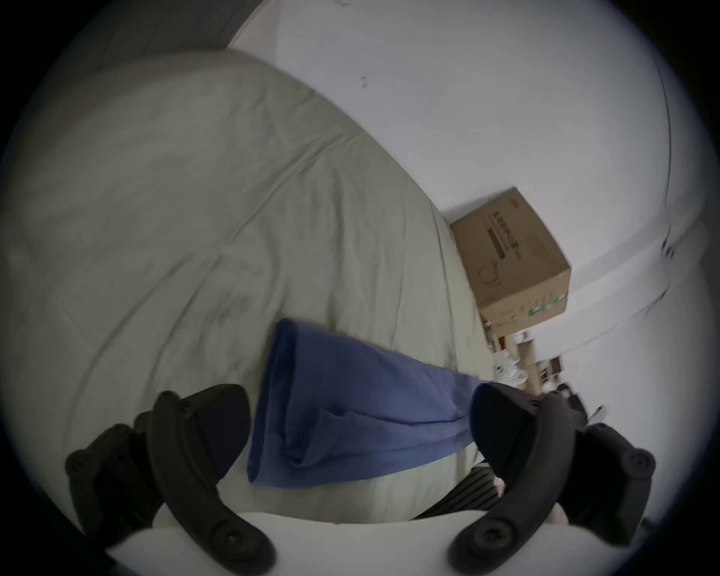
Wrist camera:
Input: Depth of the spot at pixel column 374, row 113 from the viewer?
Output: Looks like 0.707 m.
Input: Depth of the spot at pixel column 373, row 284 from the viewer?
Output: Looks like 0.311 m.
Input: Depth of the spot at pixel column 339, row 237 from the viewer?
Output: Looks like 0.297 m.
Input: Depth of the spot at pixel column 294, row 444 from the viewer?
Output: Looks like 0.136 m.
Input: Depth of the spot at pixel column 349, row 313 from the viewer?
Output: Looks like 0.249 m.
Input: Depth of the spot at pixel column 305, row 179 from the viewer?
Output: Looks like 0.296 m.
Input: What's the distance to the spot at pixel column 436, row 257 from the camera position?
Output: It's roughly 0.632 m from the lens.
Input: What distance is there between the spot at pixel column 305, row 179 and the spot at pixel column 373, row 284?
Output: The distance is about 0.195 m.
